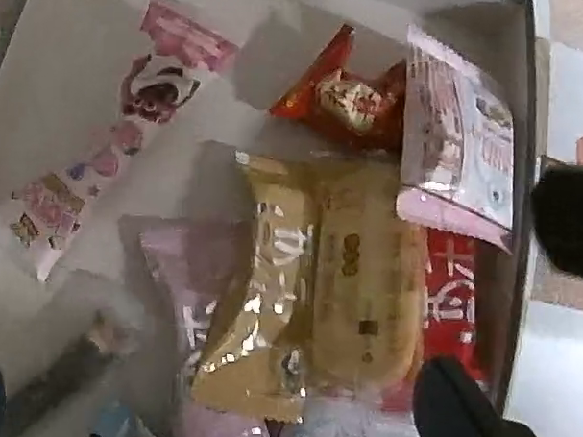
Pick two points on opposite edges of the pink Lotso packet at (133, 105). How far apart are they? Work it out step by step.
Physical size ≈ 11.3 cm
Edge pixels: (19, 253), (198, 22)
Apparent size = √((198 − 19)² + (253 − 22)²) = 292 px
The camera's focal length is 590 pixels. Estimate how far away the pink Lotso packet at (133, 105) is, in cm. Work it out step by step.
Depth = focal length × physical size ÷ apparent size = 590 × 11.3 ÷ 292 = 22.8 cm
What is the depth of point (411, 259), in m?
0.190
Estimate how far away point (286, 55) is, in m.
0.243
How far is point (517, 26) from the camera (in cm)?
22.3
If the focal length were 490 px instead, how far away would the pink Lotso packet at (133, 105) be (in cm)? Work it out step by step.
Depth = focal length × physical size ÷ apparent size = 490 × 11.3 ÷ 292 = 19.0 cm
